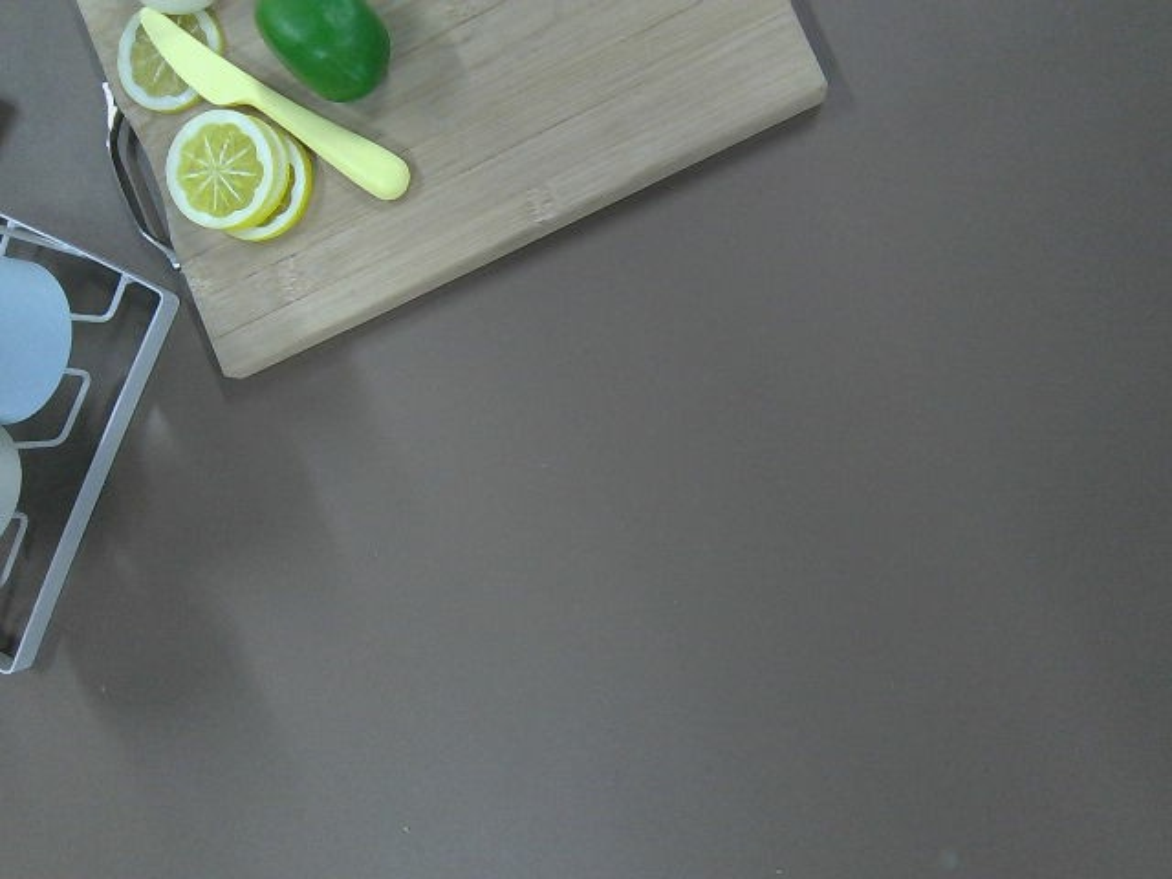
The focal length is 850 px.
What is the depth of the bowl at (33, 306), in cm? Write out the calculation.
Physical size ~ 6.5 cm
Edge pixels: (35, 264), (35, 411)
Size in pixels = 411 - 264 = 147 px
Distance from the camera = focal length * physical size / size in pixels = 850 * 6.5 / 147 = 37.6 cm
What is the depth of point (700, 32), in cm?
40.3
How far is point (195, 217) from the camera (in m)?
0.422
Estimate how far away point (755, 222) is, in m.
0.411
